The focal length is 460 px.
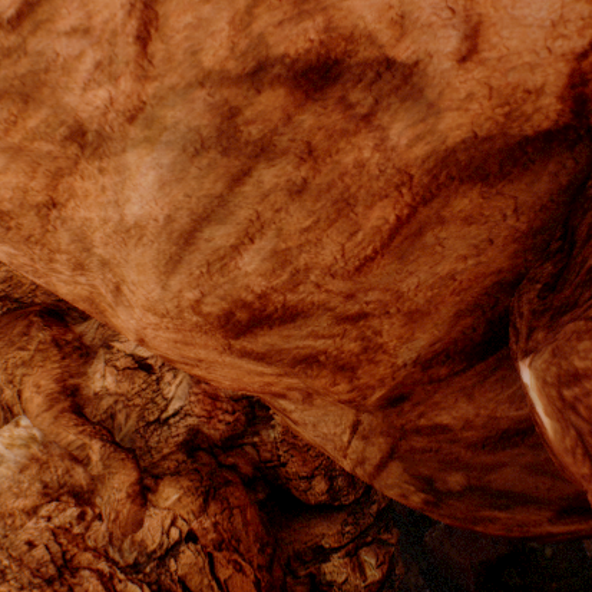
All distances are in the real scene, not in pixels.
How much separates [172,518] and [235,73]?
37.4ft

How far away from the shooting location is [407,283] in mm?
4851

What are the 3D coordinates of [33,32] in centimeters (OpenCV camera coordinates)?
(-246, -252, 450)

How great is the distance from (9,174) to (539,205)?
5.54 m

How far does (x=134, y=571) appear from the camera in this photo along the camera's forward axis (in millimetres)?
11706

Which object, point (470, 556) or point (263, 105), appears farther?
point (470, 556)

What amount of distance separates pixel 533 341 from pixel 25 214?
5.87 metres

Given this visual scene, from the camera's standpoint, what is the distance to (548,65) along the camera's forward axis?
3.65 m

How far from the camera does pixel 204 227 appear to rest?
485 centimetres

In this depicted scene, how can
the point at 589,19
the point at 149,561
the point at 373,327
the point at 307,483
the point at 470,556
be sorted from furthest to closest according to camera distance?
the point at 470,556 > the point at 307,483 > the point at 149,561 > the point at 373,327 > the point at 589,19

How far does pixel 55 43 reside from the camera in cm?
452

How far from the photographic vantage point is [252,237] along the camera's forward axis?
469 centimetres

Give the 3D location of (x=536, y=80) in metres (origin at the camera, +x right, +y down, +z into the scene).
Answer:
(2.13, -1.90, 3.70)

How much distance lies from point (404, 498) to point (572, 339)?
7.29 meters

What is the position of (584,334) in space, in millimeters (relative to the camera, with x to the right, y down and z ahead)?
(1836, 246, 2742)

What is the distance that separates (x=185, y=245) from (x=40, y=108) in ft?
6.37

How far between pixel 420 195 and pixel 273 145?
5.07ft

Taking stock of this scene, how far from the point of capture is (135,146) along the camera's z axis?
4.84 metres

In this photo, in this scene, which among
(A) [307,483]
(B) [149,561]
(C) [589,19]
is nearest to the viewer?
(C) [589,19]

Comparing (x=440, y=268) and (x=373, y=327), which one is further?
(x=373, y=327)

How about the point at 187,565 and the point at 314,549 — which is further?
the point at 314,549

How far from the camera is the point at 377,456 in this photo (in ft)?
27.1

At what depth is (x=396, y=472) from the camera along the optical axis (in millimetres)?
8286
